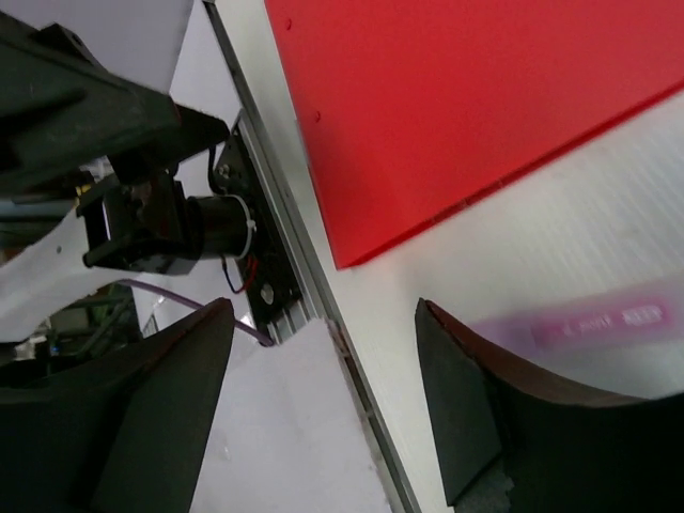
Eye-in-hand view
**Could you work out how far sideways the hand has to go to line up with the thin red cover at (429, 100)? No need to be exact.**
55 mm to the right.

